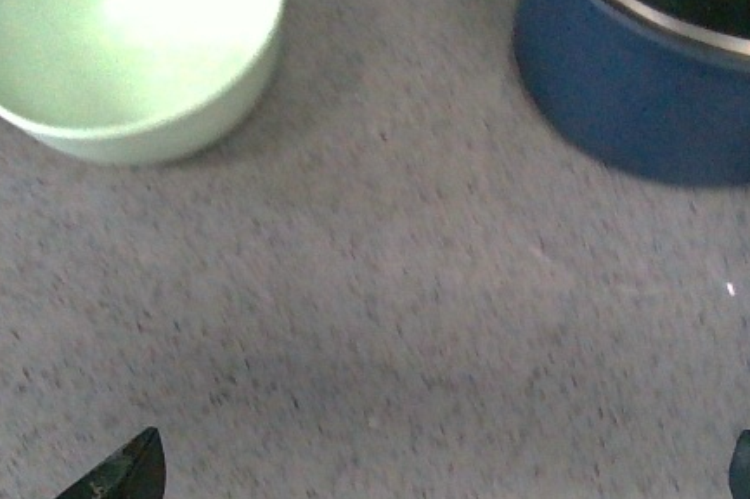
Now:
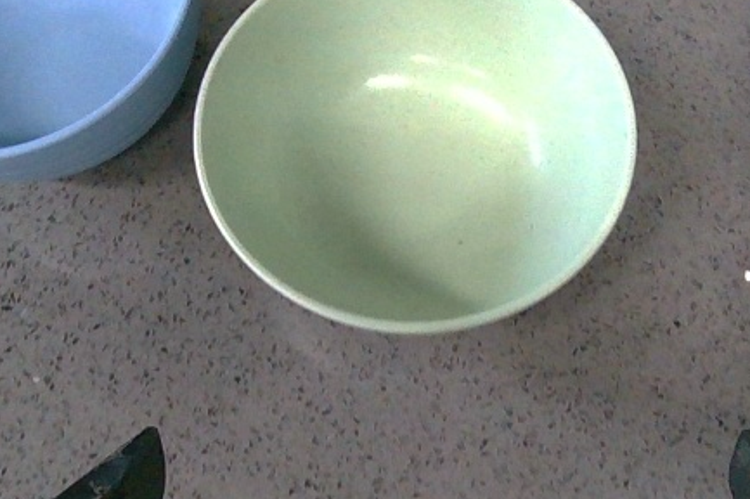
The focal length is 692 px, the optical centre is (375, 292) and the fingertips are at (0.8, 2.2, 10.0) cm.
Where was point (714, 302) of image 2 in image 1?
[410, 116]
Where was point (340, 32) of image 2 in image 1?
out of view
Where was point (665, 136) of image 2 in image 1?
[363, 12]
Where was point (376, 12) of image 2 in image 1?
out of view
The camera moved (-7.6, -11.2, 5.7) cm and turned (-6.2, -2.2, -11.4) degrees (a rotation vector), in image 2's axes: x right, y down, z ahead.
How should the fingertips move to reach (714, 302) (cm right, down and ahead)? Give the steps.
Same point in image 1: (410, 116)
Lens distortion: small
Corrected for the turn = (410, 116) rotated by (6.2, 2.2, 11.4) degrees = (481, 47)
Shift in y = 47 − 302 = -255 px
Pixels from centre = 47 − 292 = -245 px
Depth = (focal length × move down − pixels from centre × move ahead) ÷ shift = (692 × (-11.2) − (-245) × 5.7) ÷ (-255) = (-7750.4 − (-1396.5)) ÷ (-255) = -6353.9 ÷ (-255) = 24.9 cm
Right of the camera = (x − centre x) × depth ÷ focal length = (714 − 375) × 24.9 ÷ 692 = 12.2 cm
Down from the camera = (y − centre y) × depth ÷ focal length = (302 − 292) × 24.9 ÷ 692 = 0.4 cm
From the fingertips = (right, down, depth) − fingertips = (12.2, 0.4, 24.9) − (0.8, 2.2, 10.0) = (11.4, -1.8, 14.9) cm
Is that point where the fingertips would close? no
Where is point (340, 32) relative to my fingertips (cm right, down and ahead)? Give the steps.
Same point in image 1: out of view, so can't triangulate
Depth ≈ 24.5 cm
Right of the camera = (x − centre x) × depth ÷ focal length = (340 − 375) × 24.5 ÷ 692 = -1.2 cm
Down from the camera = (y − centre y) × depth ÷ focal length = (32 − 292) × 24.5 ÷ 692 = -9.2 cm
From the fingertips = (right, down, depth) − fingertips = (-1.2, -9.2, 24.5) − (0.8, 2.2, 10.0) = (-2.0, -11.4, 14.5) cm
Is that point where the fingertips would close? no
